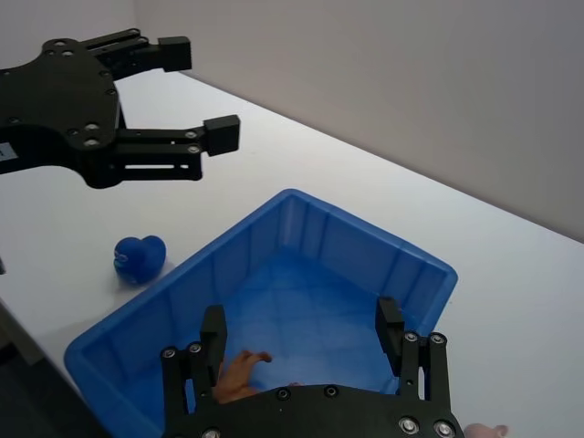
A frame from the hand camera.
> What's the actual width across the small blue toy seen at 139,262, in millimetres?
44 millimetres
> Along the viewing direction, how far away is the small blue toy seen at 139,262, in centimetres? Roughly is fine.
32 centimetres
